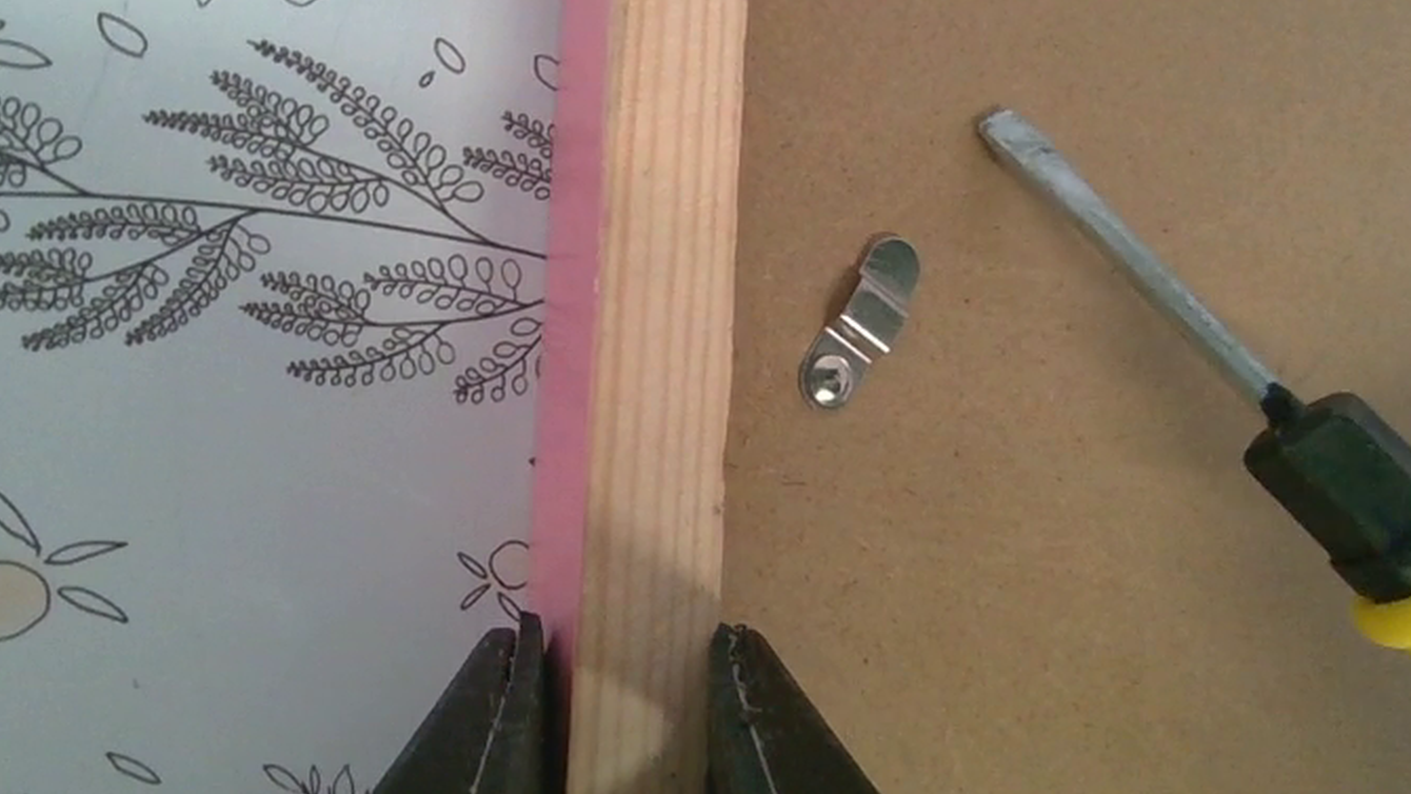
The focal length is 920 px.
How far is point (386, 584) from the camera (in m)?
0.101
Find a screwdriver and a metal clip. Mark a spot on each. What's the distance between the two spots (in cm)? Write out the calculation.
Screwdriver: at (1403, 529), depth: about 9.3 cm
Metal clip: at (858, 340), depth: about 11.2 cm
Gap across the image: about 5.5 cm
Depth gap = 11.2 - 9.3 = 1.9 cm
Straight-line distance = sqrt(gap across the image^2 + depth gap^2) = sqrt(5.5^2 + 1.9^2) = 5.8 cm
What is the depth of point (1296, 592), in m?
0.131
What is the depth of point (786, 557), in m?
0.109
